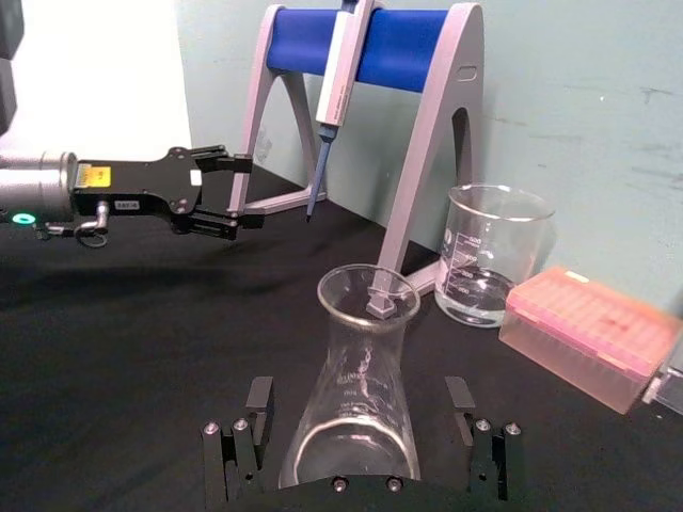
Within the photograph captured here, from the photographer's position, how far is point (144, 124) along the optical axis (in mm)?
1006

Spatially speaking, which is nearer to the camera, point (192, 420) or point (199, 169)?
point (192, 420)

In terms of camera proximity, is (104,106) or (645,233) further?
(104,106)

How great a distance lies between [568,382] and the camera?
0.349 meters

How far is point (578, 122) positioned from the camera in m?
0.378

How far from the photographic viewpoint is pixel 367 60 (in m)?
0.410

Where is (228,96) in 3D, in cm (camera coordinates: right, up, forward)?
(-22.8, 33.1, 86.7)

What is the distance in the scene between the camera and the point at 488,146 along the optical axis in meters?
0.452

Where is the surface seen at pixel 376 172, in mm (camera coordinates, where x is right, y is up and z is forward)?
(53, 119, 596)

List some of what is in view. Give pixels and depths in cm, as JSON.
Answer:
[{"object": "flask", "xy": [358, 396], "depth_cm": 20.1}]

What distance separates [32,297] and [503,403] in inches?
17.63

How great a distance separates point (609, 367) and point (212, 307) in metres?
0.347

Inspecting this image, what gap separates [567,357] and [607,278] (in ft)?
0.342

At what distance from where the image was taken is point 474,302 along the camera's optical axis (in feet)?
1.311

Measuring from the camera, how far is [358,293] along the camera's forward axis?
0.206 metres

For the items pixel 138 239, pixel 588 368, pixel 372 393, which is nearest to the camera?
pixel 372 393

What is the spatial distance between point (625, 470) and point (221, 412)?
28.1 cm

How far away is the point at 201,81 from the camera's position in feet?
3.093
